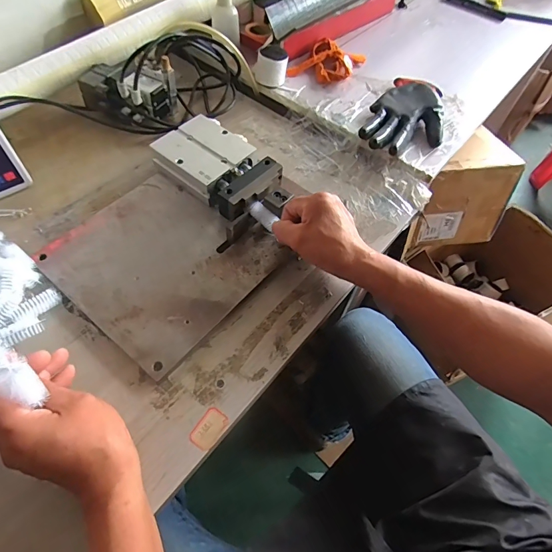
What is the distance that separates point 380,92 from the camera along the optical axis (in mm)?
662

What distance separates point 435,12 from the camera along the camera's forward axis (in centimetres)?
84.4

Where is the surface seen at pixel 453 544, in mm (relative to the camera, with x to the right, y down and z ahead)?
(198, 299, 421)

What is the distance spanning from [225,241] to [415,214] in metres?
0.27

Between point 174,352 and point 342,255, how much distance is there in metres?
0.20

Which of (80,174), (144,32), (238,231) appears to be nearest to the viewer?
(238,231)

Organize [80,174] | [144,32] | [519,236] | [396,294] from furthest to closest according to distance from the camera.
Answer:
[519,236]
[144,32]
[80,174]
[396,294]

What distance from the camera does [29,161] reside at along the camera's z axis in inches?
21.29

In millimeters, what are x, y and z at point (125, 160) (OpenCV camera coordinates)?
(-224, -172, 562)

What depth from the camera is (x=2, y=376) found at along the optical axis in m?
0.27

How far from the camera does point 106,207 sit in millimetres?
492

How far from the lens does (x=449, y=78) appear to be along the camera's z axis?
0.86 m

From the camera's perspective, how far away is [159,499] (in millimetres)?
328

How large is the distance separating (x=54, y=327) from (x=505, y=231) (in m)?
1.16

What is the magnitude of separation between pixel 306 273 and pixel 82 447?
294 mm

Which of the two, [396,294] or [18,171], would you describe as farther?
[18,171]

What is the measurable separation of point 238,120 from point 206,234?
0.25 metres

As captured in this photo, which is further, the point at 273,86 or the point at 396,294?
the point at 273,86

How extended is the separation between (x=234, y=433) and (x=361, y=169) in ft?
2.51

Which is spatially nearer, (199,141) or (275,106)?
(199,141)

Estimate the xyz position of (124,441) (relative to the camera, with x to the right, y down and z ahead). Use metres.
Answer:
(-0.123, 0.134, 0.306)

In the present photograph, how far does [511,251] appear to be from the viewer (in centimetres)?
111.6

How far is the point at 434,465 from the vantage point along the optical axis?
1.546ft
